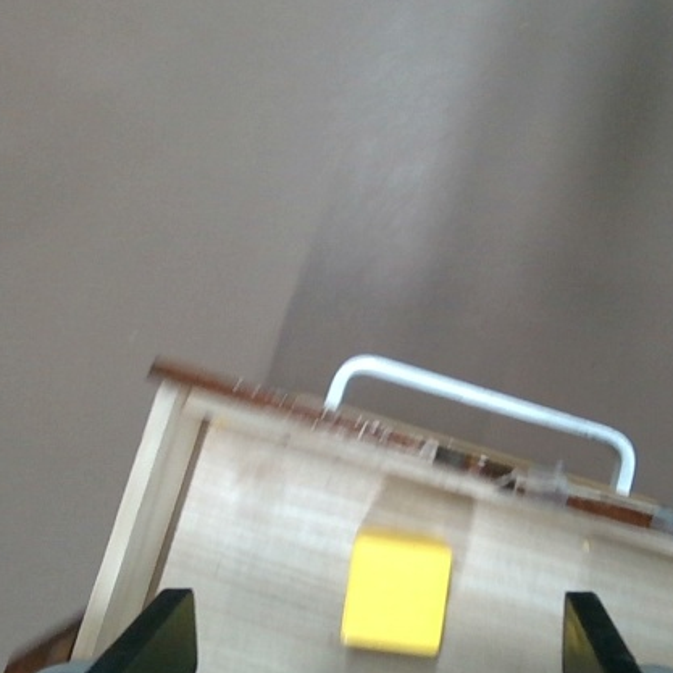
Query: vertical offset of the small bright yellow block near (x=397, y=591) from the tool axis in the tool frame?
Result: 5.5 cm down
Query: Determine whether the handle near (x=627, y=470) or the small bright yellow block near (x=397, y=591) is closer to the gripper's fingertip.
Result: the small bright yellow block
